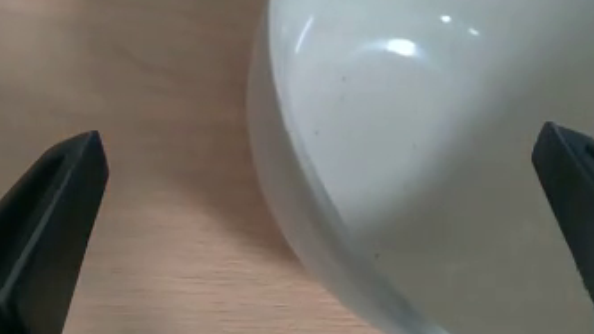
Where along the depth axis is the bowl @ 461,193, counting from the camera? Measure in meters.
0.191

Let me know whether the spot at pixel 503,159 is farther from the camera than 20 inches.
no

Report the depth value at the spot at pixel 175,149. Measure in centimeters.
16.1

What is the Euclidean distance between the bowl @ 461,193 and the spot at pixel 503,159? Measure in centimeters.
1.8

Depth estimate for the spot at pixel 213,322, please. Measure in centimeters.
14.9

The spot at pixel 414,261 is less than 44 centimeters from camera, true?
yes

